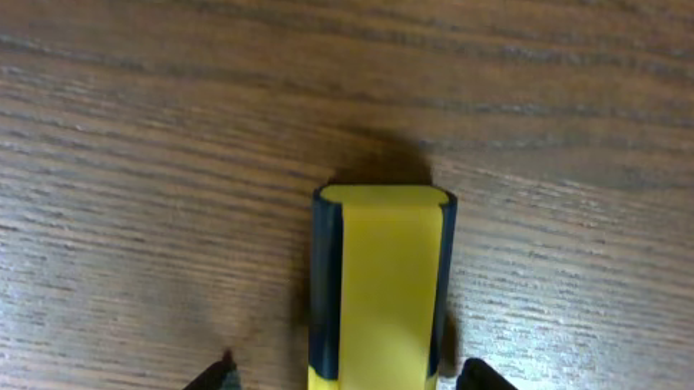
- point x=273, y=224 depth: 87 mm.
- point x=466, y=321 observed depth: 96 mm.
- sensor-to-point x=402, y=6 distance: 78 mm.
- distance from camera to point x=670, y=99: 85 mm.
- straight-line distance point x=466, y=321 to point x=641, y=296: 38 mm.
